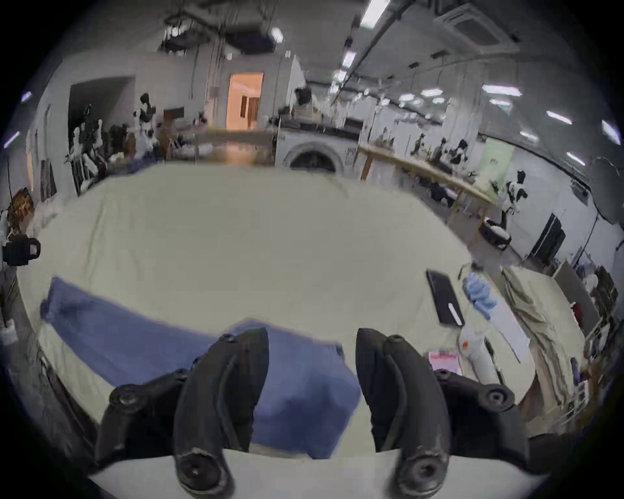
the surface at (426, 301) observed depth = 34.0 centimetres.
farther from lens, the surface at (434, 136) or the surface at (176, 235) = The surface at (434, 136).
distance to the surface at (388, 253) minus distance to the surface at (298, 298) = 14.8 centimetres.
the surface at (201, 235) z distance from camera = 38.6 centimetres.
the surface at (201, 235) ↔ the surface at (176, 235) distance = 6.8 centimetres.
